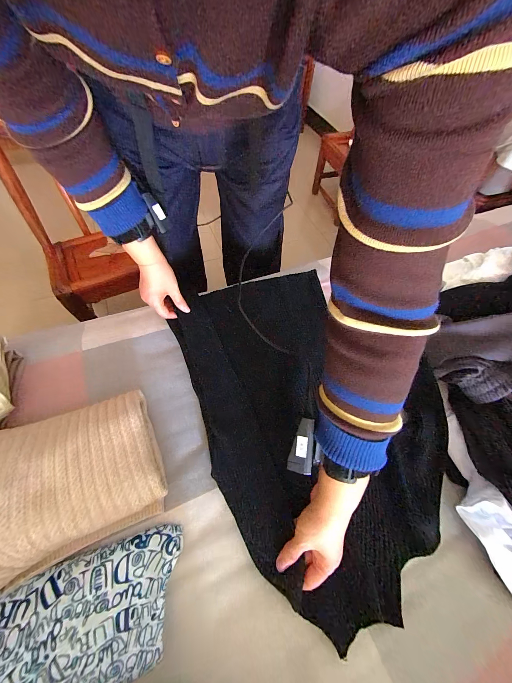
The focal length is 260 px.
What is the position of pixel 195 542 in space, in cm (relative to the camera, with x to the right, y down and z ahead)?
(-8.2, 27.3, 35.5)

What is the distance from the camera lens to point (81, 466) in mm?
340

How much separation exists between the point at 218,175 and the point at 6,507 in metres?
0.717

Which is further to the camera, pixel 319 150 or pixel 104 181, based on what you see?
pixel 319 150

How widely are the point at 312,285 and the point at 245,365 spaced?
0.244 metres

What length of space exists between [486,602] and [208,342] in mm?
555

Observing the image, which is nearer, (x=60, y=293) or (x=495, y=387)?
(x=495, y=387)

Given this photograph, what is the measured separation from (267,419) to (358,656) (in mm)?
299

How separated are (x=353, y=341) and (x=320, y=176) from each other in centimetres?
156.7

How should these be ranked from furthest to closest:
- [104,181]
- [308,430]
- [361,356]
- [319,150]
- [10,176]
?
[319,150] > [10,176] > [104,181] > [308,430] > [361,356]

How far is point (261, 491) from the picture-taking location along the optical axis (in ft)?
1.282

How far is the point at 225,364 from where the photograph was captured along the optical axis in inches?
19.64

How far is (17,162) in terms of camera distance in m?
0.749

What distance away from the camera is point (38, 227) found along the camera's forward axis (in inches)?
31.93

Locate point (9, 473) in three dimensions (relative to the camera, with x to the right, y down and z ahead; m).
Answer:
(-0.312, 0.167, 0.331)

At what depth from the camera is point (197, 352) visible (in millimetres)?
496

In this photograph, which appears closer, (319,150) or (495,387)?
(495,387)

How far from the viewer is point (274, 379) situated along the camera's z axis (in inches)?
19.18

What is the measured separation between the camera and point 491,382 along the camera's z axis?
16.46 inches

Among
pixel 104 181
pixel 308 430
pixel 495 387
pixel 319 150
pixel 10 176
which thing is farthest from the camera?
pixel 319 150

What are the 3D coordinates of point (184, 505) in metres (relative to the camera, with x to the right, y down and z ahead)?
(-0.102, 0.235, 0.376)

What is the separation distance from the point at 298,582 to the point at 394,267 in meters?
0.390

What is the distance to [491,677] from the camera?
1.046ft
